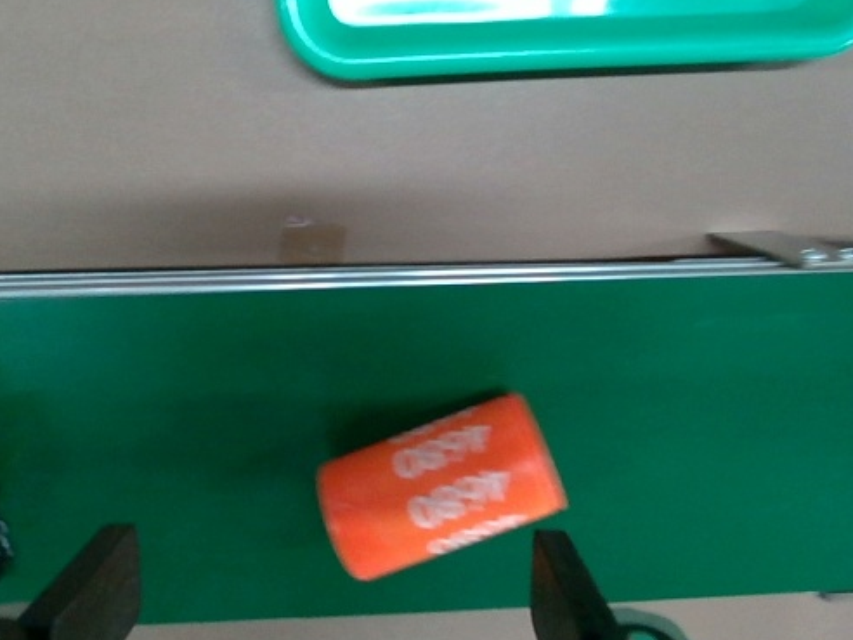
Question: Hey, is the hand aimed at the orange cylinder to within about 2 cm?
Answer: No

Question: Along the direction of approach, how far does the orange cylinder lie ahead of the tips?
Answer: 6.8 cm

